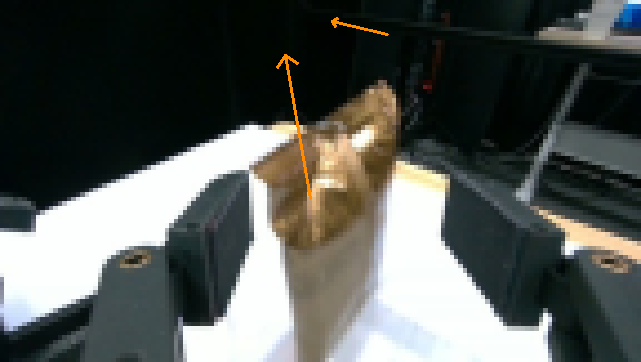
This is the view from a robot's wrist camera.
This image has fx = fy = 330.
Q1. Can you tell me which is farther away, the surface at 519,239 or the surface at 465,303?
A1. surface at 465,303

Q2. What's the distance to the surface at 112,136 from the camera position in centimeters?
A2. 100.2

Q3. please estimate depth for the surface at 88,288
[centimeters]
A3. 29.0

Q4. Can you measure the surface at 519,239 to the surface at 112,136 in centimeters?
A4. 116.2

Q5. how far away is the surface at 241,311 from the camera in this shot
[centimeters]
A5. 27.5

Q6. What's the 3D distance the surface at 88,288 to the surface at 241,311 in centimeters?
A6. 14.1

